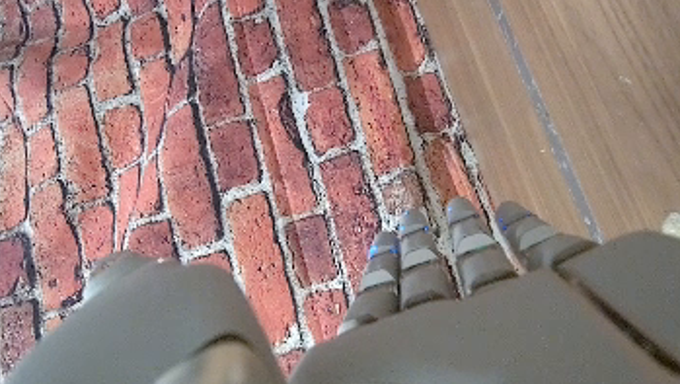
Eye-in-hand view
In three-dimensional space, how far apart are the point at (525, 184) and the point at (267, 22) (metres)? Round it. The distance is about 0.43 m.
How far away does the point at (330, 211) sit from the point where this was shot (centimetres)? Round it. It's about 57 cm away.
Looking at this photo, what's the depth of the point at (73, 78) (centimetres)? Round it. Close to 73 cm.
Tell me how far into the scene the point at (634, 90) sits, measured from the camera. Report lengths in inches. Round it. I'd estimate 8 in.
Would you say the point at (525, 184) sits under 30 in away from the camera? yes
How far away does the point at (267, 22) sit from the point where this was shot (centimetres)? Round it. It's roughly 64 cm from the lens.
